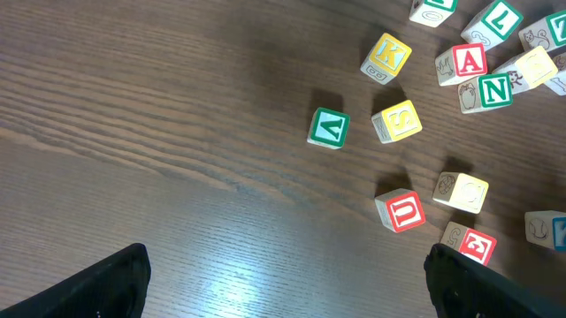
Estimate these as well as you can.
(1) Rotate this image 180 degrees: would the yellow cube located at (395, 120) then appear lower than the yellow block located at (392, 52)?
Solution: No
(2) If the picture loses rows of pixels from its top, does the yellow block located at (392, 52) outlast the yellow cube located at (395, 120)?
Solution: No
